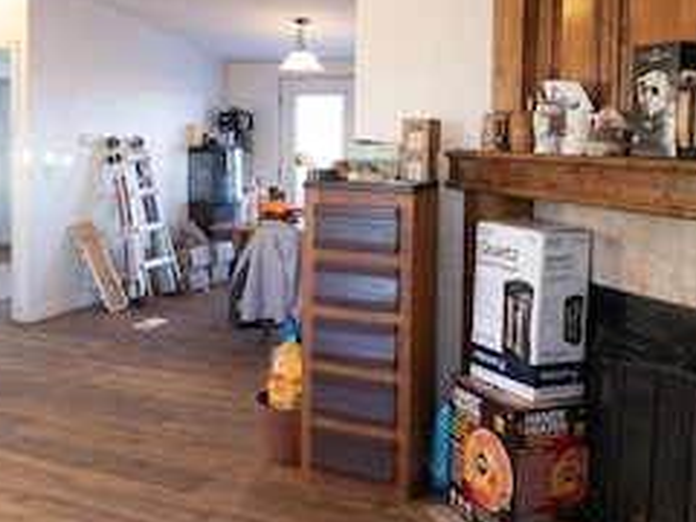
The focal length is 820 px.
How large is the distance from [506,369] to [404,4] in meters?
1.59

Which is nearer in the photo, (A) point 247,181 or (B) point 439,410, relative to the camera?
(B) point 439,410

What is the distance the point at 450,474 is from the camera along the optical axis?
10.8 feet

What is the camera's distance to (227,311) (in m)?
6.62

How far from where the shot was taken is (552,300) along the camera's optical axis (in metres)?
2.96

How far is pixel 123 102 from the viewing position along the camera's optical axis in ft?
23.3

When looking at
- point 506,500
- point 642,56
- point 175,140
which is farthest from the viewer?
point 175,140

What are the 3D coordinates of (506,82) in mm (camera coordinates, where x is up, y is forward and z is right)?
(710, 3198, 606)

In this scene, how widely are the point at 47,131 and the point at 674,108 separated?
4921mm

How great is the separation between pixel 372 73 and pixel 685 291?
1604mm

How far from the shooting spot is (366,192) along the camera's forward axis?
3269mm

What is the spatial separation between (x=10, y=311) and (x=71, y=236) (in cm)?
74

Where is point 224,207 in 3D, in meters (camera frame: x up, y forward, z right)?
(0.61, 8.77, -1.37)

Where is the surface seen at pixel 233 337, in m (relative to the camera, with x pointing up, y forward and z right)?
(-0.52, 5.86, -0.84)

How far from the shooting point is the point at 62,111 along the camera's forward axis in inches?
244

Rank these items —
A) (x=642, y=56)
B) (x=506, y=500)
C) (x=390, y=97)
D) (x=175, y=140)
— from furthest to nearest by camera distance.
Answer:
(x=175, y=140) > (x=390, y=97) > (x=506, y=500) > (x=642, y=56)

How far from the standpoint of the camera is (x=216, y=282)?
7.91 meters

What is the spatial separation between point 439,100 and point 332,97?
19.5 feet

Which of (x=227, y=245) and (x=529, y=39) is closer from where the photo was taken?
(x=529, y=39)

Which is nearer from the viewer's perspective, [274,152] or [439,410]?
[439,410]

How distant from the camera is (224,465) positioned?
3.66 m

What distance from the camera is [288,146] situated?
9456 millimetres

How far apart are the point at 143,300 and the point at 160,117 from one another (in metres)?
2.01
